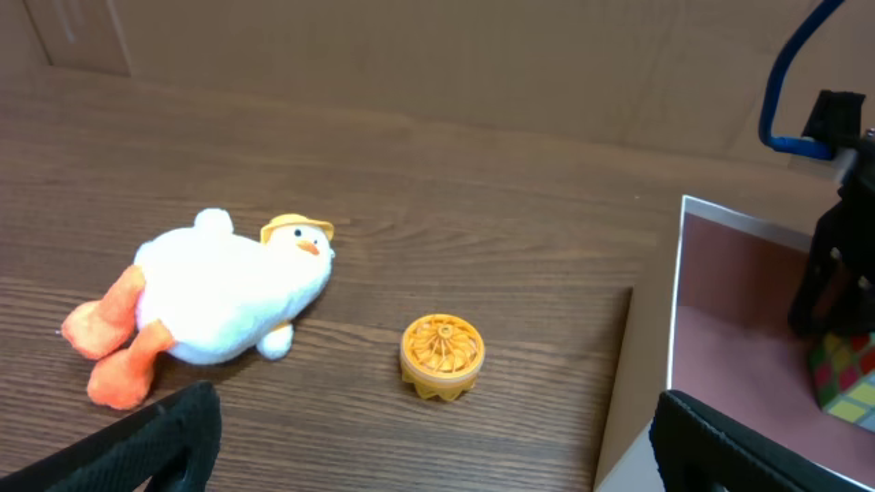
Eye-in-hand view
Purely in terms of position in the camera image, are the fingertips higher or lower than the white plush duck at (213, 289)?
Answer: In the camera image, the fingertips appear lower than the white plush duck at (213, 289).
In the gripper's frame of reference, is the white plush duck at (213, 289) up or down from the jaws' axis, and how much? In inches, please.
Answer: The up/down offset of the white plush duck at (213, 289) from the tool axis, in the gripper's frame, is 2.0 in down.
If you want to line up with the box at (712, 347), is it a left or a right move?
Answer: Right, as far as I can tell.
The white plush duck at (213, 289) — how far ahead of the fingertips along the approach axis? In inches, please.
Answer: Around 5.2 in to go.
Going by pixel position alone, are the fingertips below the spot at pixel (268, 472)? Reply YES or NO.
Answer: NO.
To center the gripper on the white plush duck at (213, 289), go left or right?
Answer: Pretty sure it's left.
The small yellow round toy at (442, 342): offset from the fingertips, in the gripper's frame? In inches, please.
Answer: Shift 0.1 in right, 4.0 in down and 5.9 in forward.
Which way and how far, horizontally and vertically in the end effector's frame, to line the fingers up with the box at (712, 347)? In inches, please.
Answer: The sideways and vertical offset from the gripper's axis to the box at (712, 347) is 7.7 in right and 5.2 in down.
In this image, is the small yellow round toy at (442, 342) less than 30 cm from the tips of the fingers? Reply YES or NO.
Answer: YES
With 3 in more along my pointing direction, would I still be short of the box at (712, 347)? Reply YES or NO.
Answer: YES
